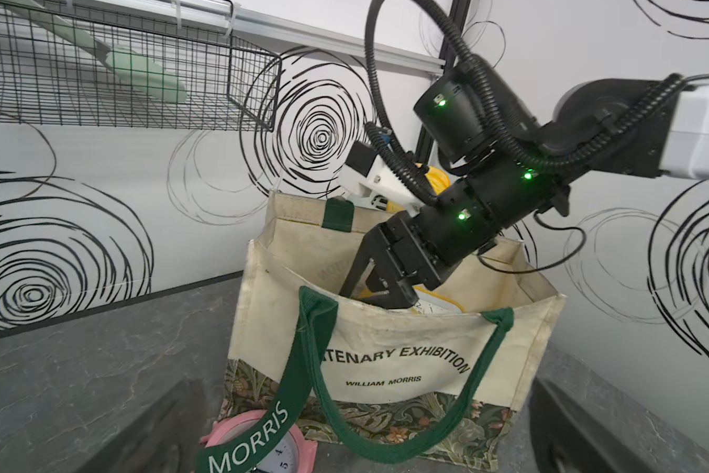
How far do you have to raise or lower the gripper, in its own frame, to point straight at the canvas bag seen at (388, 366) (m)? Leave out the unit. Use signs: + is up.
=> -0.208
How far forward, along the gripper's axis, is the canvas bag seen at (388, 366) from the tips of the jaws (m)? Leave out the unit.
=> 0.172
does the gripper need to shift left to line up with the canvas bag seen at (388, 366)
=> No
